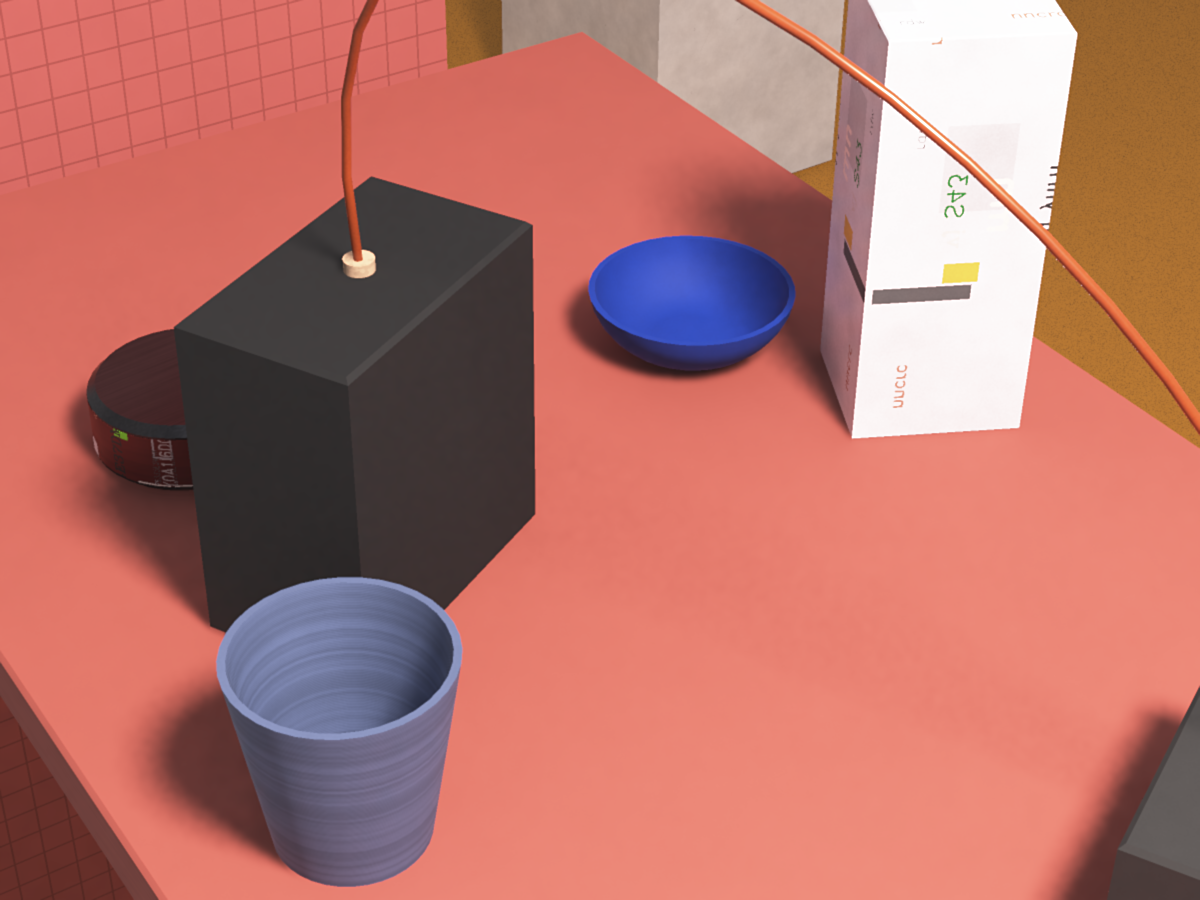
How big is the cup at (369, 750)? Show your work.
Real span ~ 10.6 cm
Endpoints: (313, 581), (408, 866)
Apparent span = sqrt((408 - 313)**2 + (866 - 581)**2) = 300 px
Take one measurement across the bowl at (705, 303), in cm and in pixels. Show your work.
Real span ~ 9.5 cm
Endpoints: (592, 303), (793, 303)
Apparent span = 793 - 592 = 201 px
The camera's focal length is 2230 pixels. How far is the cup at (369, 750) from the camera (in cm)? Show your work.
Depth = focal length * real span / apparent span = 2230 * 10.6 / 300 = 78.8 cm
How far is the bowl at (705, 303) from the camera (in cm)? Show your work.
Depth = focal length * real span / apparent span = 2230 * 9.5 / 201 = 105.4 cm
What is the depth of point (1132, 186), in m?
3.010
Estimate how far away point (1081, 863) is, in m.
0.801
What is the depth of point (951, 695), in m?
0.873
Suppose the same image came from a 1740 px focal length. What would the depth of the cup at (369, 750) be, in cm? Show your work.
Depth = focal length * real span / apparent span = 1740 * 10.6 / 300 = 61.5 cm
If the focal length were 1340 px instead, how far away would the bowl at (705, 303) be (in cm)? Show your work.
Depth = focal length * real span / apparent span = 1340 * 9.5 / 201 = 63.3 cm
